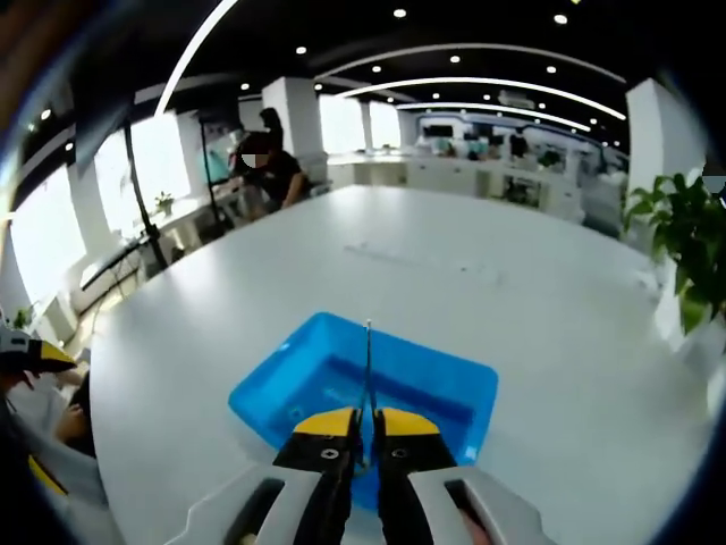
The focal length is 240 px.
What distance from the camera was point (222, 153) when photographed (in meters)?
1.344

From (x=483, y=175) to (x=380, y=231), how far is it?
238.0 cm

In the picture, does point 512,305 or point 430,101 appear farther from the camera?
point 430,101

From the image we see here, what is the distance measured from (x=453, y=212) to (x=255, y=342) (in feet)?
1.959

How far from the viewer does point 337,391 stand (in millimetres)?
208

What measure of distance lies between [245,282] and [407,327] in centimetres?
29.7

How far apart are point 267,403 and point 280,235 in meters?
0.480

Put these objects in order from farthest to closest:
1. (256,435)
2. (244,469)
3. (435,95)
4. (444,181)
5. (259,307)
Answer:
(435,95) > (444,181) > (259,307) > (256,435) > (244,469)

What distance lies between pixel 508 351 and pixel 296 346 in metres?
0.221

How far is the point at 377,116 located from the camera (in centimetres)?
448.1

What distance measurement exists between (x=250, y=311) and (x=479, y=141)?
528.8cm

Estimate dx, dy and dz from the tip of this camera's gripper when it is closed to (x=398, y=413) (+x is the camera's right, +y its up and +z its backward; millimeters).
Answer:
(10, 7, 30)

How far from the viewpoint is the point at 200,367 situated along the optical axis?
0.234 metres

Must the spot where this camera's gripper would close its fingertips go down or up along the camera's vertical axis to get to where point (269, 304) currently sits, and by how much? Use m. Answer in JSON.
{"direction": "up", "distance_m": 0.040}

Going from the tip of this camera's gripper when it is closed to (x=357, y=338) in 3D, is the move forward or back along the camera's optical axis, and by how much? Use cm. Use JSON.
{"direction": "forward", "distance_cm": 8.2}

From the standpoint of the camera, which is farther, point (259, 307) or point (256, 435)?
point (259, 307)

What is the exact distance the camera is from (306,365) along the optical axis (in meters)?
0.216

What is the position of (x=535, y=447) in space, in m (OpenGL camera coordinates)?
(0.143, -0.133, -0.131)

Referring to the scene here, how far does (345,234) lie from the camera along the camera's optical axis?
1.744 feet

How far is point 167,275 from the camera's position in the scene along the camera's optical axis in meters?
0.475

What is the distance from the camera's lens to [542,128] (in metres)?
2.929

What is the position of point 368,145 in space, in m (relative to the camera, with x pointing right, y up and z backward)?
(0.043, 3.271, -4.743)

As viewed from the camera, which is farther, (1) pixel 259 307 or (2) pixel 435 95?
(2) pixel 435 95

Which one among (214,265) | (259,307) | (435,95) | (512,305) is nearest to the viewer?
(512,305)

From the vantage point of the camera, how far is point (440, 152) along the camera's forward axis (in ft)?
13.502

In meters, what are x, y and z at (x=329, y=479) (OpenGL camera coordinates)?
(-0.010, -0.053, -0.051)

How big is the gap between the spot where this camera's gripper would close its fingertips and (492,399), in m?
0.082
